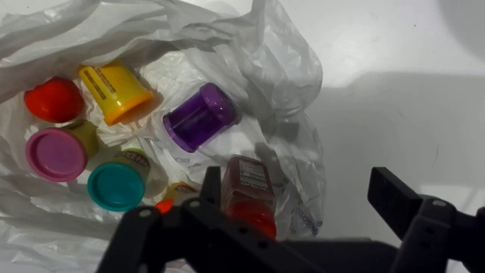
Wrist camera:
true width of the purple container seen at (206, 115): 4.2 centimeters
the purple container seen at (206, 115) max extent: 6.3 centimeters
